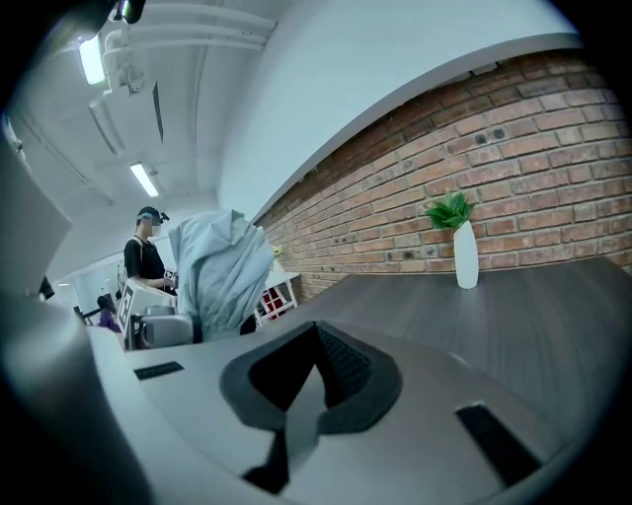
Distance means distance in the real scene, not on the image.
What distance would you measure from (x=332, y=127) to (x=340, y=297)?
743mm

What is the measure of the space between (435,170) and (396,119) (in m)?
0.262

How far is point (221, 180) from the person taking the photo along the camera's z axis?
8.442 feet

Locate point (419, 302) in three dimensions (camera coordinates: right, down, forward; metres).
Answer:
(0.323, 0.166, 0.398)

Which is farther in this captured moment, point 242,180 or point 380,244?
point 242,180

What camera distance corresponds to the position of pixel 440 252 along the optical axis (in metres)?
0.482

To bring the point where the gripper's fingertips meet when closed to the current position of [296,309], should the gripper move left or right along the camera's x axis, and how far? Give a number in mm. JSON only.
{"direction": "left", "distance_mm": 79}

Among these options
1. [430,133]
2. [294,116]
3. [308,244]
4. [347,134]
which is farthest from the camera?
[308,244]

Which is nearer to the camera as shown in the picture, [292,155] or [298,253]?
[292,155]

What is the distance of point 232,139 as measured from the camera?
5.158ft

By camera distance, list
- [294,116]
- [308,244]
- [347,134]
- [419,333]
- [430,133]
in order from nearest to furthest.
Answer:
1. [419,333]
2. [430,133]
3. [347,134]
4. [294,116]
5. [308,244]

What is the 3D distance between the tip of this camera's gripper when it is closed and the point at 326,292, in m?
0.651

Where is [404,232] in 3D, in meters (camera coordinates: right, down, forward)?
(0.377, -0.073, 0.580)

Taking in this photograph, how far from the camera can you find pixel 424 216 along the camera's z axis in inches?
19.76

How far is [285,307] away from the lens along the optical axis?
1.262 meters

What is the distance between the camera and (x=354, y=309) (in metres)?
0.505

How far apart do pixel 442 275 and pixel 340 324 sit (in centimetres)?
44.0

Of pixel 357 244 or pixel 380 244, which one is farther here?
pixel 357 244

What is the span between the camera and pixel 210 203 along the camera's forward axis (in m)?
3.454

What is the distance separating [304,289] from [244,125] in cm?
181.3

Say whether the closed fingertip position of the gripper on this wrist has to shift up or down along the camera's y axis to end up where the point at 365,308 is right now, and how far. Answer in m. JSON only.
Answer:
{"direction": "down", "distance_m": 0.151}

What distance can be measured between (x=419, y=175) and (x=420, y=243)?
0.269 m

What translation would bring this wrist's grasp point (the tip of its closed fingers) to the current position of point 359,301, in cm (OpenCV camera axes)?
(17.5, 14.6, 43.5)

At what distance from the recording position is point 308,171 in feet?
2.776

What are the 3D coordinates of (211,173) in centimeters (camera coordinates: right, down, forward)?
(-240.6, -177.0, 282.4)

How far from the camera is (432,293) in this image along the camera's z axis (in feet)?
1.340

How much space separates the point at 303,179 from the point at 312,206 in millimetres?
207
